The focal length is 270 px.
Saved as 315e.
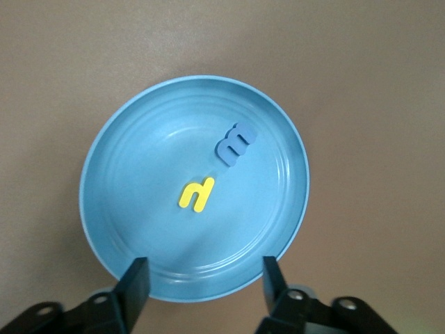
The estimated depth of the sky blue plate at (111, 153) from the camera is 210 millimeters.
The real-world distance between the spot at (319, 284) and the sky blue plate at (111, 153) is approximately 271 millimeters.
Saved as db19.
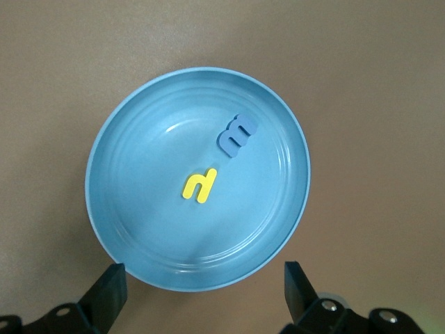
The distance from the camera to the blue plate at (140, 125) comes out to 221 millimeters.
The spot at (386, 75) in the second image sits 291 millimeters from the camera.
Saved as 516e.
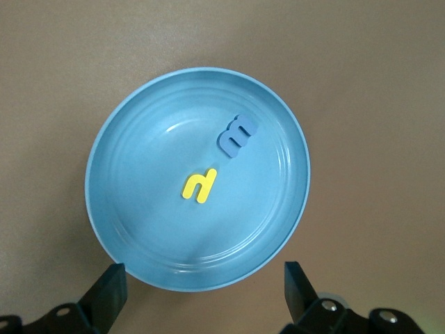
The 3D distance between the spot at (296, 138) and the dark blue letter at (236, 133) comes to 55 millimeters.
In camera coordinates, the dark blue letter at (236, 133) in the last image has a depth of 243 millimeters.
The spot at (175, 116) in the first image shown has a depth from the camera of 225 millimeters.
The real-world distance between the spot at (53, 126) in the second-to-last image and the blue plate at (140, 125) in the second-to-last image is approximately 65 millimeters.
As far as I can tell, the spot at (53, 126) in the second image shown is 207 millimeters from the camera.
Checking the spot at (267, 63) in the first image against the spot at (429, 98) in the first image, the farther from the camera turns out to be the spot at (429, 98) in the first image.
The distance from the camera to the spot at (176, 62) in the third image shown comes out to 226 millimeters.
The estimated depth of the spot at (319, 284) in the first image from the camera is 316 millimeters.
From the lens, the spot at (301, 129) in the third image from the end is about 268 millimeters away.
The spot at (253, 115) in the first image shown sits 240 millimeters from the camera.
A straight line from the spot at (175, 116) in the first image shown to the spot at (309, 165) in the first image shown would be 146 millimeters long.
